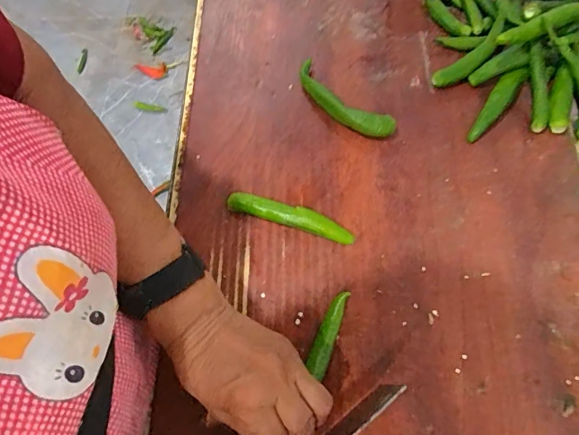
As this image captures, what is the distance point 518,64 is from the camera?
456 mm

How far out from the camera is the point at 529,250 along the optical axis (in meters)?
0.398

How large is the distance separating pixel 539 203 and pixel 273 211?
254 millimetres

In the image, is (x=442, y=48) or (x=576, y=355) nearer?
(x=576, y=355)

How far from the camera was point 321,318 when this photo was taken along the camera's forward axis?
0.380m

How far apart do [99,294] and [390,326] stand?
0.801 feet

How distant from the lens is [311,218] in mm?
410

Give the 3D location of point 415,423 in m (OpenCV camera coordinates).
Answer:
(0.099, 0.162, 0.343)

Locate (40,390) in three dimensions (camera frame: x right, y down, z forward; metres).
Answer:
(-0.112, 0.078, 0.197)

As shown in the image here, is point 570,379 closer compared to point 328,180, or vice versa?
point 570,379

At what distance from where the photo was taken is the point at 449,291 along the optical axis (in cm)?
38.4

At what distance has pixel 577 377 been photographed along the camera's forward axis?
0.349 m

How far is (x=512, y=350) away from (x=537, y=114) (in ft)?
0.796

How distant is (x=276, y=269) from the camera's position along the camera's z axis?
1.331 ft

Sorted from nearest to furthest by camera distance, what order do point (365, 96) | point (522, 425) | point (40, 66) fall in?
point (40, 66) < point (522, 425) < point (365, 96)

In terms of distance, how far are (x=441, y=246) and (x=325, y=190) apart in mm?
124

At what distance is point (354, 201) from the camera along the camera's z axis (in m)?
0.431

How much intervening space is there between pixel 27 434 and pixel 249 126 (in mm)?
359

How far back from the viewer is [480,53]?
1.563ft

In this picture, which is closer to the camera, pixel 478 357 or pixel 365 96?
pixel 478 357

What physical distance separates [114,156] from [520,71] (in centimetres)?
41.0

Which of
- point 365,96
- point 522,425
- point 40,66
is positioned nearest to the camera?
point 40,66

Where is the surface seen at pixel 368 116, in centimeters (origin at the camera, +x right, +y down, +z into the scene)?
(8.0, -10.3, 44.5)
